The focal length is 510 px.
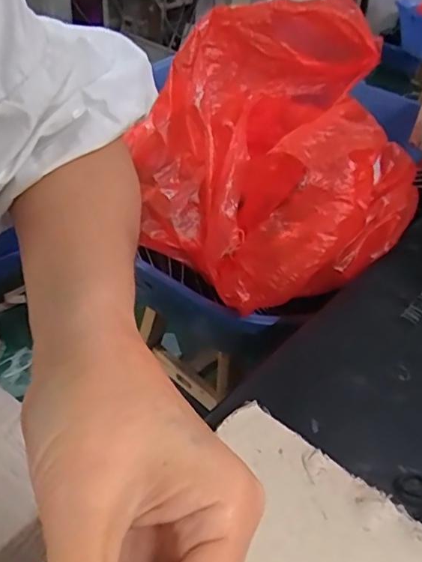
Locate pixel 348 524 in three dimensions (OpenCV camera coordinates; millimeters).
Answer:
(62, 110, 230)

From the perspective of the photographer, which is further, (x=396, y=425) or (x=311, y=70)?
(x=311, y=70)

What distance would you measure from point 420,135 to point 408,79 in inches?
65.16

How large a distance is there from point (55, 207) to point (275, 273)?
206mm

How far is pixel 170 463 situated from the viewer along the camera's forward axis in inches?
5.93

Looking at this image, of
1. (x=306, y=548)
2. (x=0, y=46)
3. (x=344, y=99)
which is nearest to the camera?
(x=306, y=548)

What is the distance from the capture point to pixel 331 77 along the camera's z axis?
0.511 m

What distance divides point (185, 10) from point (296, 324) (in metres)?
2.327

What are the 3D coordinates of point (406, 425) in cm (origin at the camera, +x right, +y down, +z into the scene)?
(12.8, 9.5, 33.3)

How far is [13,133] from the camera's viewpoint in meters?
0.263

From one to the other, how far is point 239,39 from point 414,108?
1.591ft

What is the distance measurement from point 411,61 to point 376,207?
192.8 cm

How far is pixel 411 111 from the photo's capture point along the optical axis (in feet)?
2.874

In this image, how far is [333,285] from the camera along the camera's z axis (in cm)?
45.5

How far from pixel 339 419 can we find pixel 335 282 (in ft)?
0.421

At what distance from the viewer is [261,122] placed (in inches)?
25.85

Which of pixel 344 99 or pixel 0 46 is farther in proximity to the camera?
pixel 344 99

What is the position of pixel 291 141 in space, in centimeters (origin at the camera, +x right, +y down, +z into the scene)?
(6.5, -11.3, 41.3)

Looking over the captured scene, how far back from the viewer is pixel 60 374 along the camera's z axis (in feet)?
0.537

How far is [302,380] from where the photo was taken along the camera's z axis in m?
0.434

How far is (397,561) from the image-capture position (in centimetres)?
22.0

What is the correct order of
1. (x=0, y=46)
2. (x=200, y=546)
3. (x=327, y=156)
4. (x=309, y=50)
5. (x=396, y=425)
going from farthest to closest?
(x=309, y=50), (x=327, y=156), (x=396, y=425), (x=0, y=46), (x=200, y=546)

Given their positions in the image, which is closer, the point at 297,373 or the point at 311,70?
the point at 297,373
